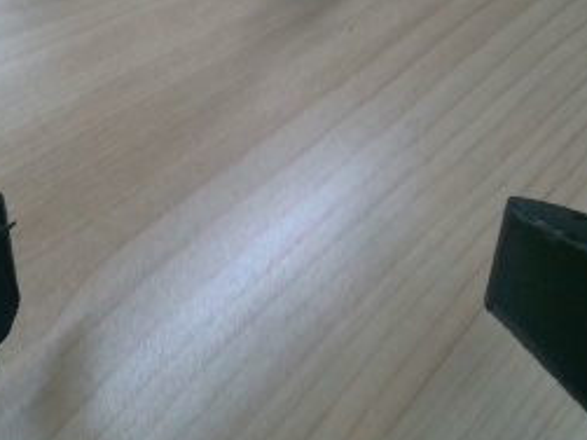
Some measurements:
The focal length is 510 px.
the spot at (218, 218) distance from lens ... 5.4 inches.
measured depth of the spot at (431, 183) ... 6.0 inches.
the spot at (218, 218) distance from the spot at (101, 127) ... 1.8 inches.
